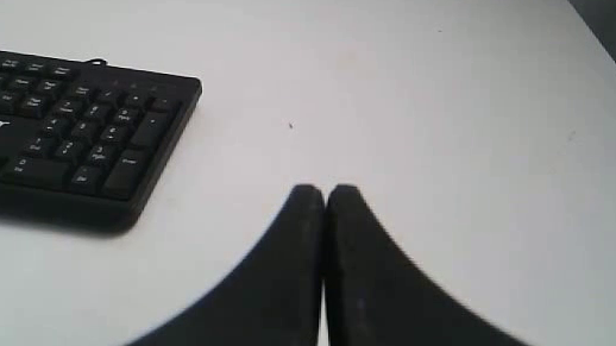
remaining gripper advance to the keyboard at (50,140)? Answer in cm.
=> about 23.1 centimetres
Is the keyboard at (50,140) sitting left or right of the fingertips?
=> left
